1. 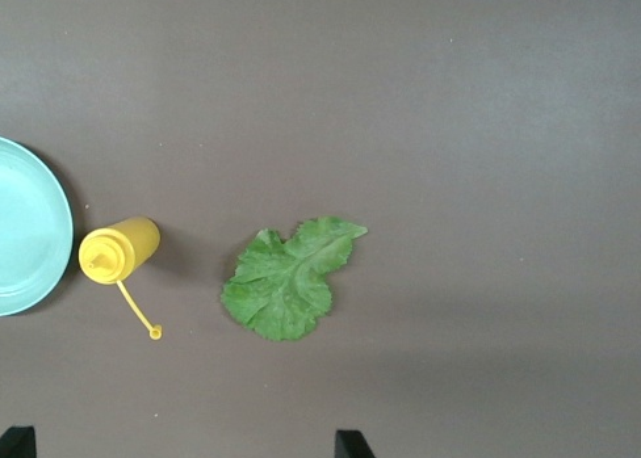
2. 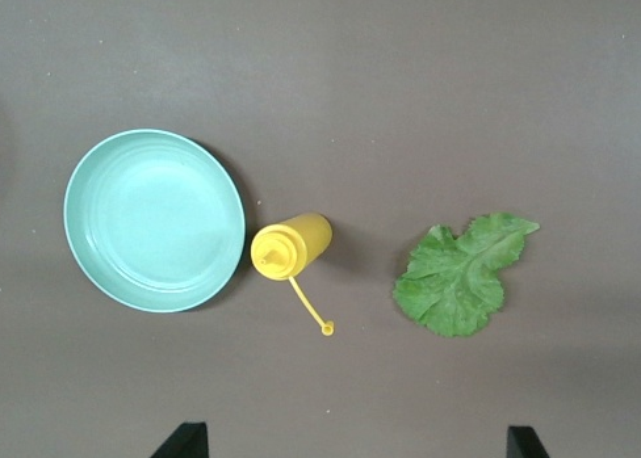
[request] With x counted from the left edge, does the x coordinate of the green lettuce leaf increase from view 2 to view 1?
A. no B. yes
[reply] A
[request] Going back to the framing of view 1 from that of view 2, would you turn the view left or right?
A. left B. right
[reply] B
